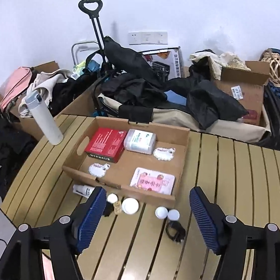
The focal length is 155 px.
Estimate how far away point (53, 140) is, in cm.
50.8
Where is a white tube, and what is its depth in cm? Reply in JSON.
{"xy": [82, 190], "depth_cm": 37.8}
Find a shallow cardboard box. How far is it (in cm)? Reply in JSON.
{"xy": [183, 138], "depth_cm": 44.8}
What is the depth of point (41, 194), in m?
0.396
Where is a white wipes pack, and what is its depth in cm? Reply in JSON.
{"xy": [140, 141], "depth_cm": 43.7}
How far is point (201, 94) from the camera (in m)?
0.465
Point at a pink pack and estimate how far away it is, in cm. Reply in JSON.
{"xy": [152, 180], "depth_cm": 38.2}
